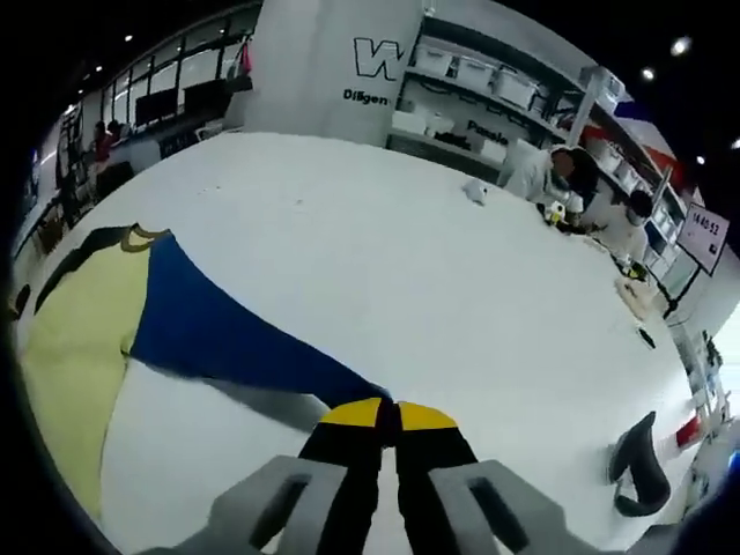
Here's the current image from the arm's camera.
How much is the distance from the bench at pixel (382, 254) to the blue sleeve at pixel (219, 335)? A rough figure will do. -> 24 cm
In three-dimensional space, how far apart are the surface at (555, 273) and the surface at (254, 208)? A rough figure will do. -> 63 cm
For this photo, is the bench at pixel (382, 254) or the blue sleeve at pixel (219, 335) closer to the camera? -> The blue sleeve
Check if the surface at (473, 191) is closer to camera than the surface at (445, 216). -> No
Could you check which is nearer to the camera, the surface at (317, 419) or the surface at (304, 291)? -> The surface at (317, 419)
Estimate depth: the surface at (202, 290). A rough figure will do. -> 23 cm
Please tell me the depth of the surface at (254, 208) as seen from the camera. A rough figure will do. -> 37 cm
